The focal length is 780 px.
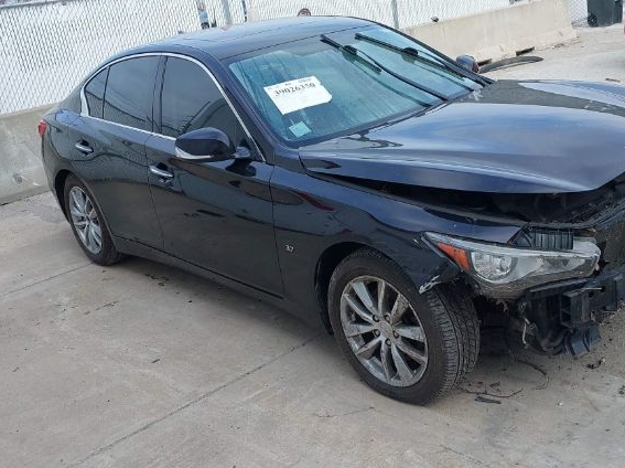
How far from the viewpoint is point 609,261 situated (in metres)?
3.39

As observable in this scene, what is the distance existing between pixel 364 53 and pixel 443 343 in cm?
210

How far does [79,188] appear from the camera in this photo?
599 cm

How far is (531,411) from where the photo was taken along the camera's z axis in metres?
3.51

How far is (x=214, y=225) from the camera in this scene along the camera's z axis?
4437 millimetres

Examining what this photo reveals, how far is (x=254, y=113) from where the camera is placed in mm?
4124

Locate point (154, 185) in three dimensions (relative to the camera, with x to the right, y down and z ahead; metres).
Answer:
(-0.98, -0.30, 4.87)

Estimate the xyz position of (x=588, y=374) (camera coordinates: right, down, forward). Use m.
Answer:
(1.33, 0.68, 3.72)

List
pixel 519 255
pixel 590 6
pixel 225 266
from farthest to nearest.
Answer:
pixel 590 6 → pixel 225 266 → pixel 519 255

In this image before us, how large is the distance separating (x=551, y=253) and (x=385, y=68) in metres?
1.96

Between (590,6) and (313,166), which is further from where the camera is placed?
(590,6)

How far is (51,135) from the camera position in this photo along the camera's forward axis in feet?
20.2

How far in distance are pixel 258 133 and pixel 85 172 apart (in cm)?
211

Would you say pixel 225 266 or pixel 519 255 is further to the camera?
pixel 225 266

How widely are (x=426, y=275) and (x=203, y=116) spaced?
1.80 meters

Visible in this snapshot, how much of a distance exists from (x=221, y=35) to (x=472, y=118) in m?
1.78

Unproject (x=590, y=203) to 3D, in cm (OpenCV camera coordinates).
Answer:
(123, -13, 340)

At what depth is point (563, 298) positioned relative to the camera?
3193 mm

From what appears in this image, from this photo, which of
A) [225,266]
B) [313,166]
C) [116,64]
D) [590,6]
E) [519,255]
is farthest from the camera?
[590,6]

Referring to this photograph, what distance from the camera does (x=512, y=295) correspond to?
314cm

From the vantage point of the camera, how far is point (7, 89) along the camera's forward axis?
31.6ft

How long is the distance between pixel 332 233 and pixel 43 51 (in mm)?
7676

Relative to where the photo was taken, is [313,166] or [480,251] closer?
[480,251]
